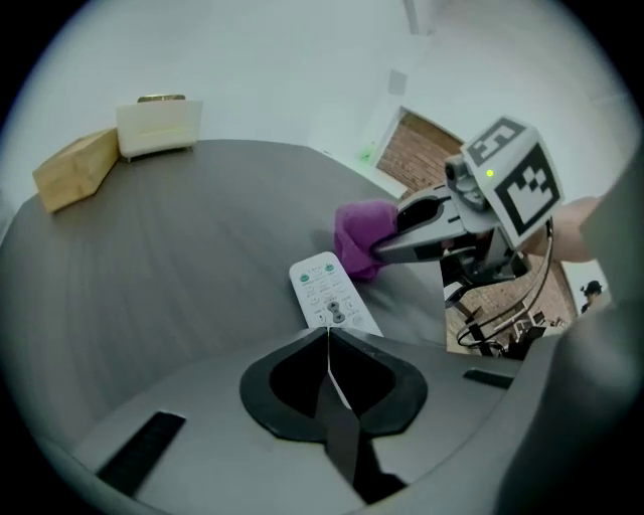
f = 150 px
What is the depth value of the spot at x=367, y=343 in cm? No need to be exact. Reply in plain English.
The camera depth at the spot at x=367, y=343 is 8 cm.
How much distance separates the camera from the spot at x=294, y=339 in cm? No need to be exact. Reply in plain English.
The spot at x=294, y=339 has a depth from the camera of 8 cm.
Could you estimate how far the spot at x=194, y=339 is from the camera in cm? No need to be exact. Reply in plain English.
The spot at x=194, y=339 lies at roughly 8 cm from the camera.
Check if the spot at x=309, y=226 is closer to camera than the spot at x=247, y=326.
no
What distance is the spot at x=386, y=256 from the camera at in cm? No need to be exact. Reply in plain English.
In camera coordinates, the spot at x=386, y=256 has a depth of 15 cm.
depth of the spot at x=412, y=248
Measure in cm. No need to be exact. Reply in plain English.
From where the picture was taken, the spot at x=412, y=248 is about 13 cm away.
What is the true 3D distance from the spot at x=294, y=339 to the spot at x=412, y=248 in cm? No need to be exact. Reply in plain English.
The spot at x=412, y=248 lies at a distance from the spot at x=294, y=339 of about 13 cm.
